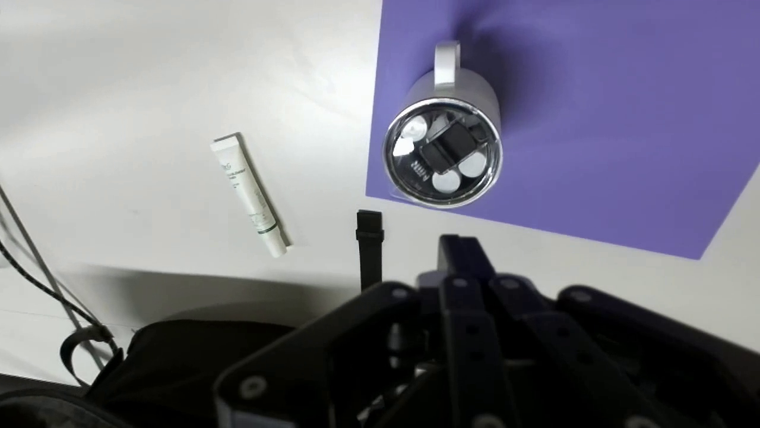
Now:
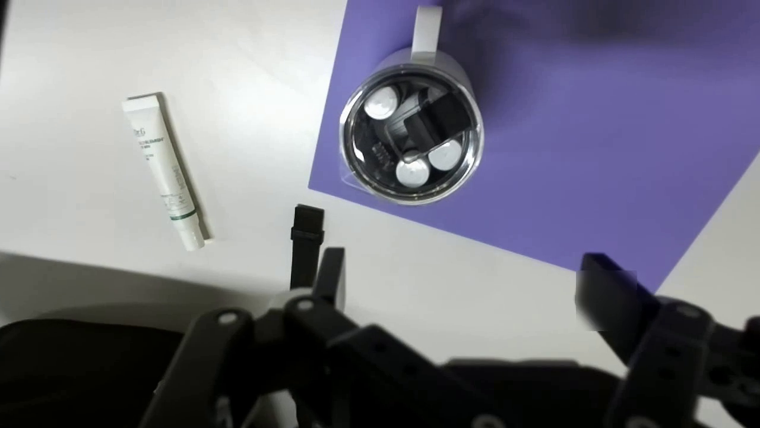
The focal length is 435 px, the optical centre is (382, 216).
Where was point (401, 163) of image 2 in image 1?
[436, 174]
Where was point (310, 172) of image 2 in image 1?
[366, 182]
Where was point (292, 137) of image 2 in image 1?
[347, 154]
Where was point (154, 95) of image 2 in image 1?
[234, 135]
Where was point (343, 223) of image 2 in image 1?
[399, 221]
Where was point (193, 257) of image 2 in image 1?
[279, 262]
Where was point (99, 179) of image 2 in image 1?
[199, 206]
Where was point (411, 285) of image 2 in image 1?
hidden
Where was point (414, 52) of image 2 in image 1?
[436, 84]
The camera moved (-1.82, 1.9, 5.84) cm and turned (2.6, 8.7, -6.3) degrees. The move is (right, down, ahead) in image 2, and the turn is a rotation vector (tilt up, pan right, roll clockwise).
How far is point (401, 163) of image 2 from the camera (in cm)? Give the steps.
In image 1: (436, 174)
Lens distortion: small
With the camera's turn undone = (436, 174) rotated by (-2.6, -8.7, 6.3) degrees = (373, 197)
Shift in y = 197 - 163 = 34 px
Pixels from centre = 197 - 216 = -19 px
Depth = (focal length * move down - pixels from centre * move ahead) / shift = (435 * 1.9 - (-19) * 5.84) / 34 = (826.5 - (-110.96)) / 34 = 937.46 / 34 = 27.6 cm
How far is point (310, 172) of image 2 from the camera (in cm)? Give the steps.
In image 1: (366, 182)
Lens distortion: small
With the camera's turn undone = (366, 182) rotated by (-2.6, -8.7, 6.3) degrees = (302, 196)
Shift in y = 196 - 172 = 24 px
Pixels from centre = 196 - 216 = -20 px
Depth = (focal length * move down - pixels from centre * move ahead) / shift = (435 * 1.9 - (-20) * 5.84) / 24 = (826.5 - (-116.8)) / 24 = 943.3 / 24 = 39.3 cm
